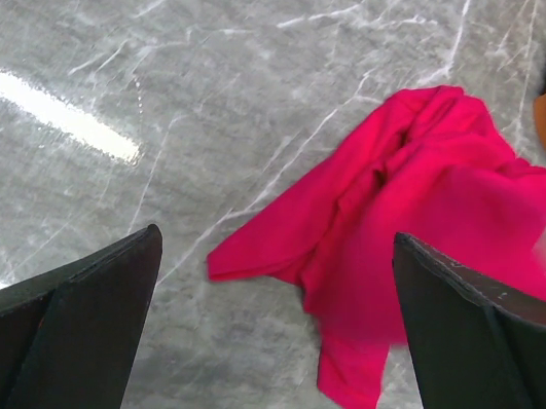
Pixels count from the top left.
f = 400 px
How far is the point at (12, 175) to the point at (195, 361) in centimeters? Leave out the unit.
16.1
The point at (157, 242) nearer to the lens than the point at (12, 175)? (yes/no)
yes
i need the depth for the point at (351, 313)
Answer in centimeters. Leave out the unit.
27.0
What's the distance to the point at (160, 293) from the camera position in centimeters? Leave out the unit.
26.7
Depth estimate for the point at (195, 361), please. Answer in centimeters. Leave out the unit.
27.6
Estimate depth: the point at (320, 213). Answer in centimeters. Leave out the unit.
29.6
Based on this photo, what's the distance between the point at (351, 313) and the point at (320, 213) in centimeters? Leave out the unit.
7.4
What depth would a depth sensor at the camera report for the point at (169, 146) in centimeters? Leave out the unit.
26.9
